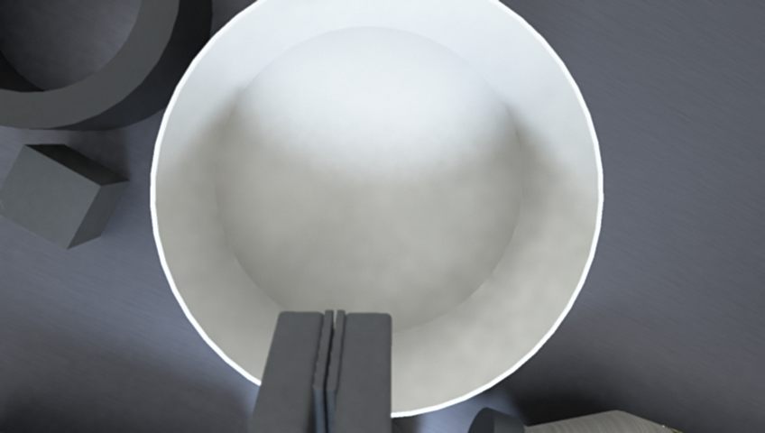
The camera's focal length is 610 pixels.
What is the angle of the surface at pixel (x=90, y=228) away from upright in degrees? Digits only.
0
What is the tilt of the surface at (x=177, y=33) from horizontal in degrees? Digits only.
90
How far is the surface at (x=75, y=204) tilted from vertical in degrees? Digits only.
90
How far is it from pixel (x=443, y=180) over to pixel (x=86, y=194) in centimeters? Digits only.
14
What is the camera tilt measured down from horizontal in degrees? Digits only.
82
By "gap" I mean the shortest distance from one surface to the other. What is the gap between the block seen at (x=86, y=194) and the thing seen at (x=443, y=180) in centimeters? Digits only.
3
